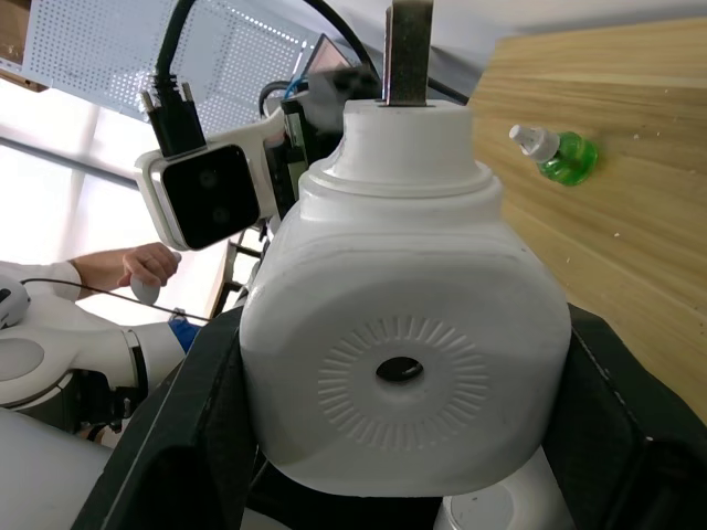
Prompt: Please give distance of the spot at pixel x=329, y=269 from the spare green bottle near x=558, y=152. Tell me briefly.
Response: It's about 39.0 centimetres.

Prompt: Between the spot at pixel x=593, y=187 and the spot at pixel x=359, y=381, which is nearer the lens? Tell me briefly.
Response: The closer one is the spot at pixel x=359, y=381.

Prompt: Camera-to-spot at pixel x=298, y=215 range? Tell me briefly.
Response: The camera is 8.3 centimetres from the spot at pixel x=298, y=215.

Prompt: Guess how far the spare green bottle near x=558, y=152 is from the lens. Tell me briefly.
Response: Maybe 39.1 centimetres.

